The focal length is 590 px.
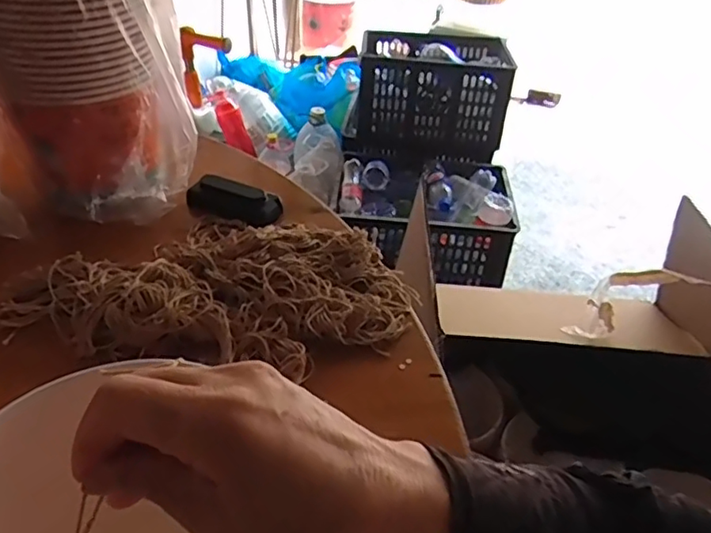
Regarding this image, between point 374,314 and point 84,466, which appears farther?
point 374,314

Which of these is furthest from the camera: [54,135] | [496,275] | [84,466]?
[496,275]

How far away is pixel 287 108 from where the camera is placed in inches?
87.30

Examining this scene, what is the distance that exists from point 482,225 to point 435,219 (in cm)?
13.6

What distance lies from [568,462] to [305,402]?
0.741 meters

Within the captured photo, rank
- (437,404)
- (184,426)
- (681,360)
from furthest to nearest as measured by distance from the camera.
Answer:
1. (681,360)
2. (437,404)
3. (184,426)

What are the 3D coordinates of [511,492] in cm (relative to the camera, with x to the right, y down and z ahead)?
(6.4, 9.3, 24.4)

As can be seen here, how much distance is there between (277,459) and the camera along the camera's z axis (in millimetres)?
191

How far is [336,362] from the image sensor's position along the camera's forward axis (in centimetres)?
50.3

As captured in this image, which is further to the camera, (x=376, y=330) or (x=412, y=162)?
(x=412, y=162)

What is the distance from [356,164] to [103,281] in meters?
1.219

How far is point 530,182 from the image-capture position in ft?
7.370

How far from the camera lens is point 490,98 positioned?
167.1 cm

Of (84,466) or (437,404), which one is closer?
(84,466)

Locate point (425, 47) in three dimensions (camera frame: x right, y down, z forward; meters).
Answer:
(0.213, -0.669, 1.807)

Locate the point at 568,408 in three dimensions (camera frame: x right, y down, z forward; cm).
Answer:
(30.5, 20.3, 84.7)

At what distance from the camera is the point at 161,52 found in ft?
1.850

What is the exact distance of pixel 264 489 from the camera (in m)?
0.192

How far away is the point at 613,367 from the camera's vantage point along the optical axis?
0.828 meters

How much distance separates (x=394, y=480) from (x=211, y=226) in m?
0.476

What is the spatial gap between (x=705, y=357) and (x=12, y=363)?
880 mm

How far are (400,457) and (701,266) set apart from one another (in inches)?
31.19

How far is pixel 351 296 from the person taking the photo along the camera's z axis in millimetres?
538
